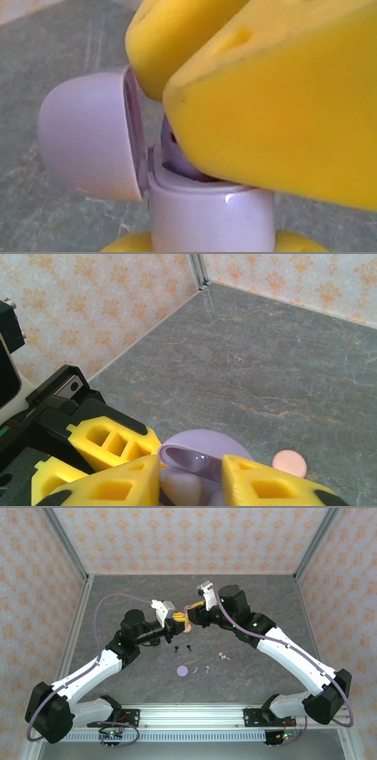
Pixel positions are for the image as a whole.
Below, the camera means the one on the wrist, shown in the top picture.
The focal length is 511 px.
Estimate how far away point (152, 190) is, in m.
0.077
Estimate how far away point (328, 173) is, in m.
0.066
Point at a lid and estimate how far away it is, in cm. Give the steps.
Position in the image: (87, 133)
Endpoints: (83, 77), (98, 198)
Apparent span = √((98 − 83)² + (198 − 77)²) = 122 px
Physical span ≈ 1.9 cm
Depth = focal length × physical span / apparent span = 511 × 1.9 / 122 = 8.0 cm
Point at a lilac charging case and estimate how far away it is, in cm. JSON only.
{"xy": [211, 214], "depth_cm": 7.3}
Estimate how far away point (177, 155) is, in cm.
8.0
